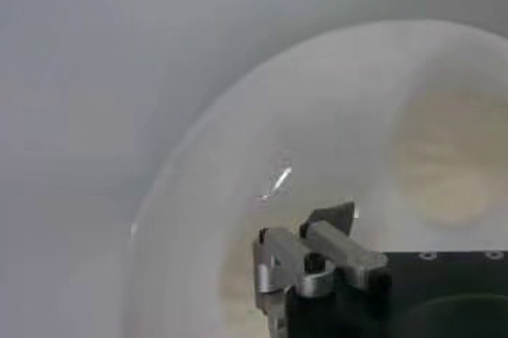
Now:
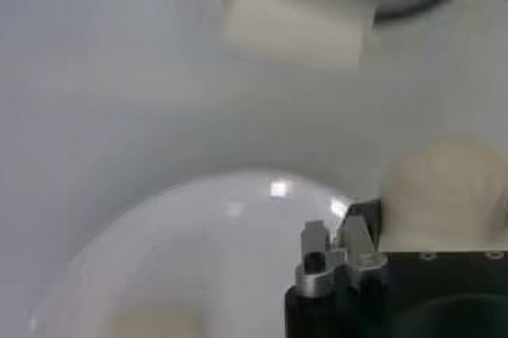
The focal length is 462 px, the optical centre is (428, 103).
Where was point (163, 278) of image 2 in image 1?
[313, 175]
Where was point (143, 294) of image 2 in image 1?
[285, 194]
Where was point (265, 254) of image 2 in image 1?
[450, 156]
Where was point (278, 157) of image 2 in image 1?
[467, 17]
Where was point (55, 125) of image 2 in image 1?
out of view
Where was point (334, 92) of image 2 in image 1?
out of view
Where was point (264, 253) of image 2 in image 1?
[448, 154]
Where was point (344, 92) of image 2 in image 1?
out of view
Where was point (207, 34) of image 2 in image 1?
out of view
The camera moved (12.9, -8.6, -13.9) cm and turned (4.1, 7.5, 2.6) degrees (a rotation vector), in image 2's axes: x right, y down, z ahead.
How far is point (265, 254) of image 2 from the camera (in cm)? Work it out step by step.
In image 1: (450, 156)
Lens distortion: small
Without the rotation = (450, 156) rotated by (-4.1, -7.5, -2.6) degrees = (393, 190)
Parallax in x = 393 − 265 = 128 px
Pixels from centre = 393 − 428 = -35 px
Depth = (focal length × move right − pixels from centre × move ahead) ÷ parallax = (462 × 12.9 − (-35) × (-13.9)) ÷ 128 = (5959.8 − 486.5) ÷ 128 = 5473.3 ÷ 128 = 42.8 cm
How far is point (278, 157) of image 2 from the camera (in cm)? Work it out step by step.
In image 1: (467, 17)
Lens distortion: small
Without the rotation = (467, 17) rotated by (-4.1, -7.5, -2.6) degrees = (403, 51)
Parallax in x = 403 − 278 = 125 px
Pixels from centre = 403 − 428 = -25 px
Depth = (focal length × move right − pixels from centre × move ahead) ÷ parallax = (462 × 12.9 − (-25) × (-13.9)) ÷ 125 = (5959.8 − 347.5) ÷ 125 = 5612.3 ÷ 125 = 44.9 cm
